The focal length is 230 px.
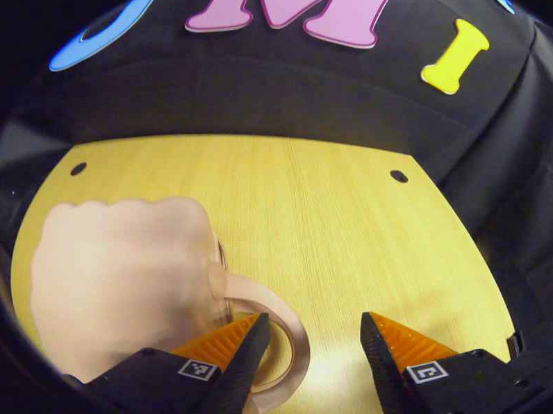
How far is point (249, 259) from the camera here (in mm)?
312

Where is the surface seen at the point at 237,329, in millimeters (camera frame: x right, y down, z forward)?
(-27, 83, 115)

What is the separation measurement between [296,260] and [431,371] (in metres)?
0.280

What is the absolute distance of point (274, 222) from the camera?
1.206 ft

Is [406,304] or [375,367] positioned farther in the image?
[406,304]

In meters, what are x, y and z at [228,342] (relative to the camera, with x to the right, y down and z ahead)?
(-0.030, 0.081, 0.097)

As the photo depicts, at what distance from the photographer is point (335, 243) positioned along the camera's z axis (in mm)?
354

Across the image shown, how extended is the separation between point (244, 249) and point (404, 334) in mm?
261

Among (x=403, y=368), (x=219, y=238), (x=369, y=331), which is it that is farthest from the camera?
(x=219, y=238)

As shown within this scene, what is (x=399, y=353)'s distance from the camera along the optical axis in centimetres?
7.1

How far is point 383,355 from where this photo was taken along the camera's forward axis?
0.238 ft

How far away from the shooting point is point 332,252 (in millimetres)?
342

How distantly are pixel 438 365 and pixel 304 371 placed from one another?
0.125 meters

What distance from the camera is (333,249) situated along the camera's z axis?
0.346 meters

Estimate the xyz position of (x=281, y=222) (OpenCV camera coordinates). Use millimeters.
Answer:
(7, 29, 370)

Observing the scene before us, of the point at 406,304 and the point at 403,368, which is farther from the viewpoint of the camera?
the point at 406,304

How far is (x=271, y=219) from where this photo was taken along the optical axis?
37.0cm

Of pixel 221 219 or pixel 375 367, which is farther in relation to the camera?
pixel 221 219

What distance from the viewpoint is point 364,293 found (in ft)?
0.962

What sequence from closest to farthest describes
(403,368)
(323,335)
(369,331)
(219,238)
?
(403,368)
(369,331)
(323,335)
(219,238)

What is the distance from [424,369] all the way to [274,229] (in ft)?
1.033

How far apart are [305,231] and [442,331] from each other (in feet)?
1.079

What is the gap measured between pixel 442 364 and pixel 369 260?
30.6cm
